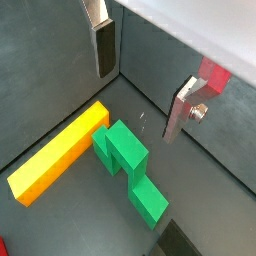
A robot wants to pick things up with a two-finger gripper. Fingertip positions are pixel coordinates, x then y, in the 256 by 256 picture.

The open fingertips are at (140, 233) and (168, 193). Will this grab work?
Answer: No

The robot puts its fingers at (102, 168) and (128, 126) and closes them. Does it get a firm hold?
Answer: Yes

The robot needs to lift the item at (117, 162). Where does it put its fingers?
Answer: [[116, 178], [149, 154]]

